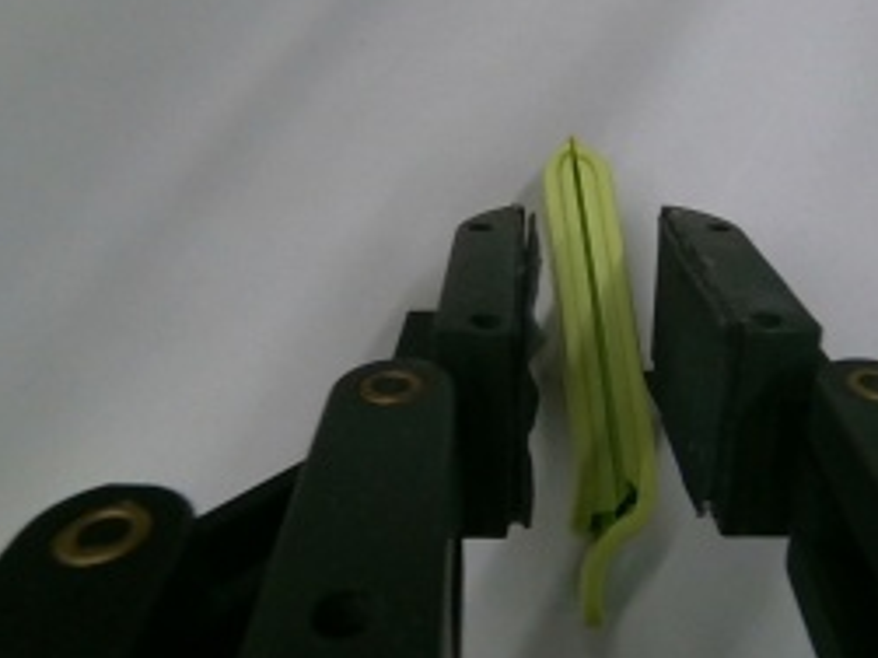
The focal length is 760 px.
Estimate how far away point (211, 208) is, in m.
0.125
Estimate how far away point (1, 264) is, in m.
0.122
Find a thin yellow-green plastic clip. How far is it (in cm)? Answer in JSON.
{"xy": [610, 425], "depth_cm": 9.5}
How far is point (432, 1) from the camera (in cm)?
13.7
